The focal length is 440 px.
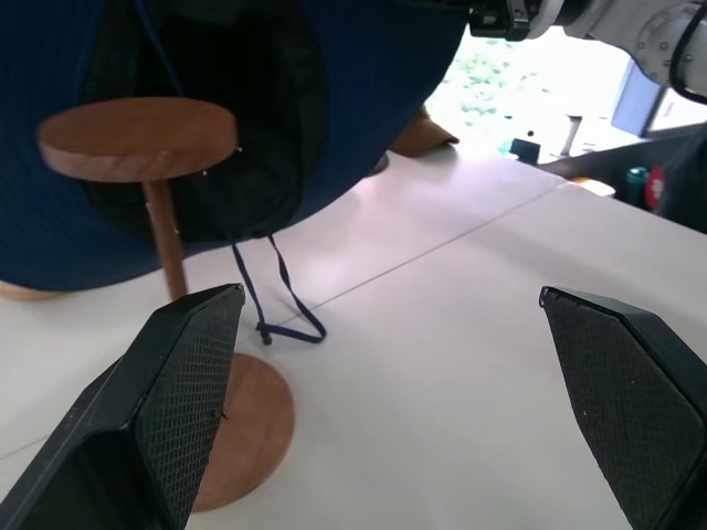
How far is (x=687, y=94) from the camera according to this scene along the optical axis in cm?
30.7

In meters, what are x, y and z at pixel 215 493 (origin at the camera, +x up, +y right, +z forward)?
(-0.157, -0.095, 0.298)

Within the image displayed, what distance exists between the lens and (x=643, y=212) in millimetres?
726

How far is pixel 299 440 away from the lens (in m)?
0.33

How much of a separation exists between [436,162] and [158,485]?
771mm

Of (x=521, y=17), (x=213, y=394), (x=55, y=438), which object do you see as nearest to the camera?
(x=55, y=438)

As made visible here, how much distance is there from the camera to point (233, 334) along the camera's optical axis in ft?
0.32

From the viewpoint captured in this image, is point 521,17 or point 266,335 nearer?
point 521,17

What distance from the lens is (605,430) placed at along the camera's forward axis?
7.8cm

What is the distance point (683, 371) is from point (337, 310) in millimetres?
388

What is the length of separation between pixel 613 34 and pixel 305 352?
349 millimetres

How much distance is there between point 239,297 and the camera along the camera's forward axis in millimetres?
102

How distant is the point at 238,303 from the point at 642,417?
82mm

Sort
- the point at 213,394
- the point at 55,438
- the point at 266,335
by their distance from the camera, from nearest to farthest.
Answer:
the point at 55,438, the point at 213,394, the point at 266,335

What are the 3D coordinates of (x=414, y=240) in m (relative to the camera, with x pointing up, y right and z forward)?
(0.035, 0.080, 0.568)

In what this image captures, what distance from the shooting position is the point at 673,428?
0.205 ft

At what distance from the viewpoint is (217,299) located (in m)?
0.09

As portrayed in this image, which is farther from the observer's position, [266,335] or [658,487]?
[266,335]

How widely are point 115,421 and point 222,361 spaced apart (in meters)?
0.03

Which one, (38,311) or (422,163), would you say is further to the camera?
(422,163)

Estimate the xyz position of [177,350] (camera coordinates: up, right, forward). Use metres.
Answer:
(-0.013, -0.028, 0.069)

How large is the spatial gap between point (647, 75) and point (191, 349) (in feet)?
1.24

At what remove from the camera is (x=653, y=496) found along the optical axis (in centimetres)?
6.5
